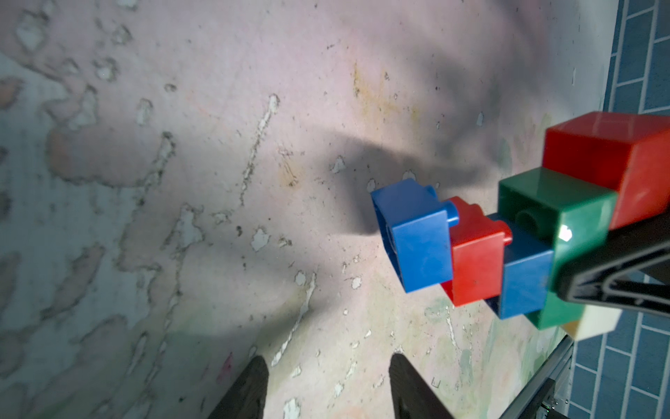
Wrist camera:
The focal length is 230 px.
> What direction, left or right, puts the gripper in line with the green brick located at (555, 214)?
right
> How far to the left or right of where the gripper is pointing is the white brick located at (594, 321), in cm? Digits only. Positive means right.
+13.6
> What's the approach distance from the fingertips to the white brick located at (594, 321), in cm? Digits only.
2.3
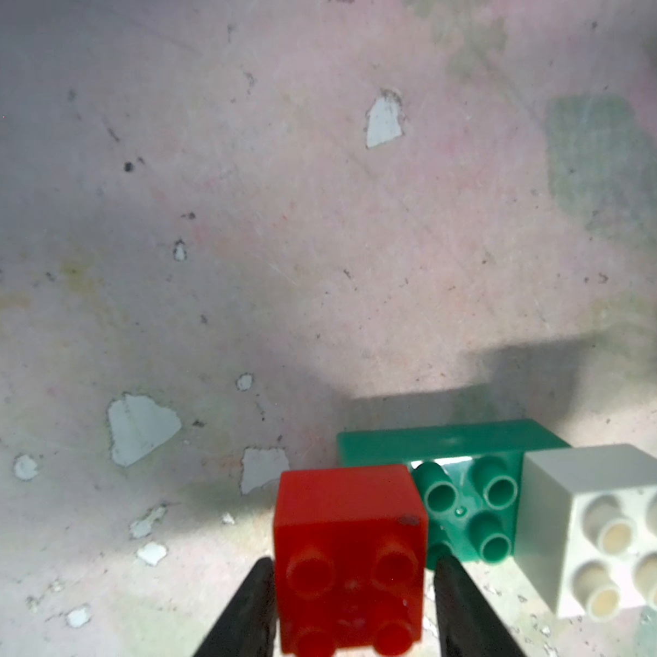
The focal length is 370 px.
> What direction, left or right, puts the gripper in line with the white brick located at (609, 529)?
right
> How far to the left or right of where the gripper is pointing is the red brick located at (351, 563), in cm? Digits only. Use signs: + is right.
-0.1
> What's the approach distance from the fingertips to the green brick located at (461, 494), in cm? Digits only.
0.7
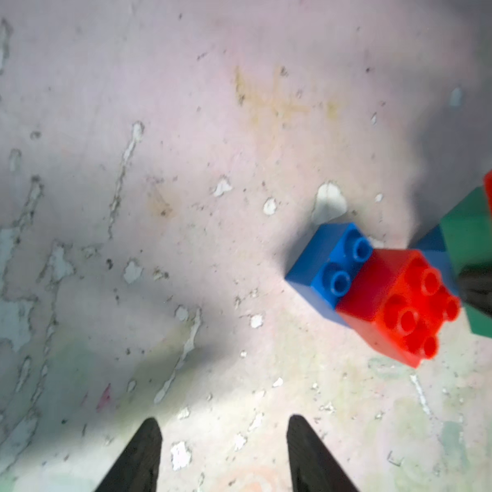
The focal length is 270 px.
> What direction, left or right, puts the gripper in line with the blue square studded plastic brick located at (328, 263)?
right
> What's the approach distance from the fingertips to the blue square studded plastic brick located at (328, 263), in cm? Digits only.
3.6
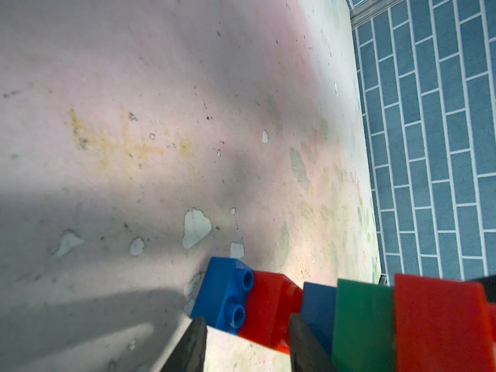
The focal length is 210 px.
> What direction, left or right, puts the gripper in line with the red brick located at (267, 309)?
right
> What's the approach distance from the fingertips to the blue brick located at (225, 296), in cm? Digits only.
0.6
